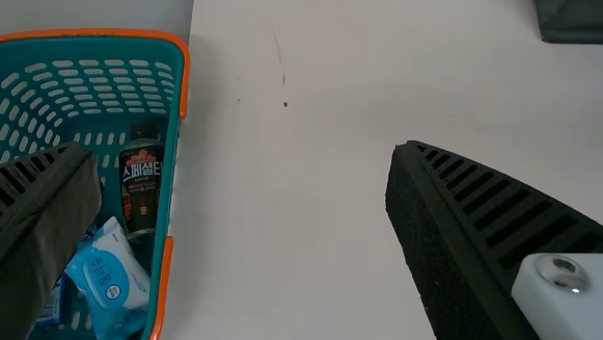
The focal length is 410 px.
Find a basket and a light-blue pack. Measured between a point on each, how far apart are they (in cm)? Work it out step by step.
Basket: at (23, 93), depth ≈ 54.0 cm
Light-blue pack: at (103, 268), depth ≈ 48.3 cm
Offset across the image ≈ 25.1 cm
Depth offset = 54.0 - 48.3 = 5.7 cm
Distance = √(offset across the image² + depth offset²) = √(25.1² + 5.7²) = 25.7 cm
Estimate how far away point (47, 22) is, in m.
0.69
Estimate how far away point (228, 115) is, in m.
0.50
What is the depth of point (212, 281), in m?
0.41
